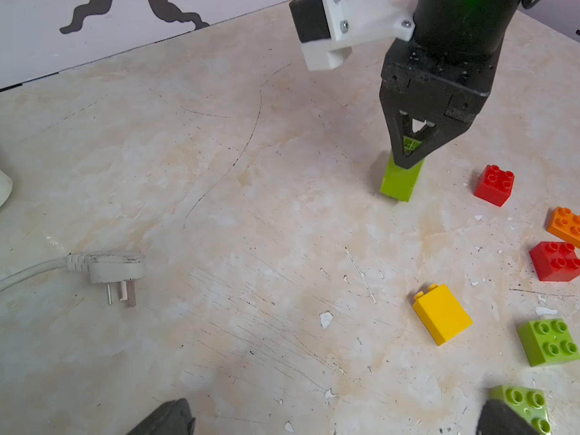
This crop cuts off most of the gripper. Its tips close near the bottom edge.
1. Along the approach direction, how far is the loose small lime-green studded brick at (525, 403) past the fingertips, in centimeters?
9.2 cm
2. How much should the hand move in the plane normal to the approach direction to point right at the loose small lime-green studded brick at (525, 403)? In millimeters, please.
145 mm to the right; 114 mm down
